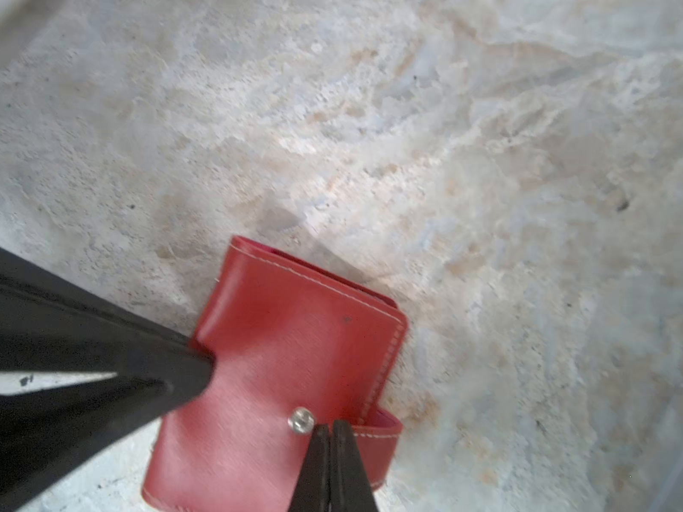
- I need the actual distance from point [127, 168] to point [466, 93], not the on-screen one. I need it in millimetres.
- About 163 millimetres, straight-line.
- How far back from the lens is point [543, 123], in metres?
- 0.132 metres from the camera.
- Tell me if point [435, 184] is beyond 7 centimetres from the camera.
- yep
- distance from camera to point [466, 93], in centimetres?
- That's 13.5 centimetres.
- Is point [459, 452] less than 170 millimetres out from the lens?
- yep
